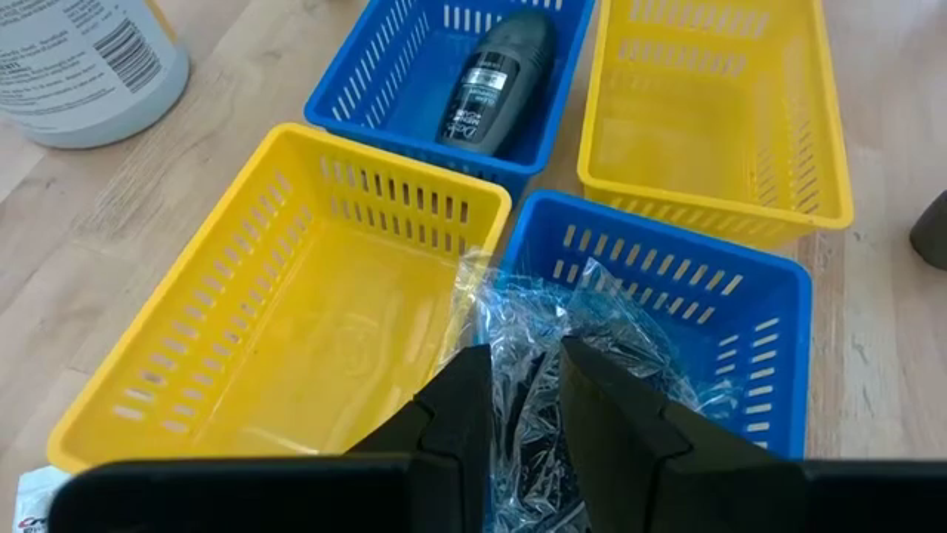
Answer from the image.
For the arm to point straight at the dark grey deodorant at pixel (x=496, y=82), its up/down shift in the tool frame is 6.3 cm up.
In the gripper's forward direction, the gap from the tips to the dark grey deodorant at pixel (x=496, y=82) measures 17.2 cm.
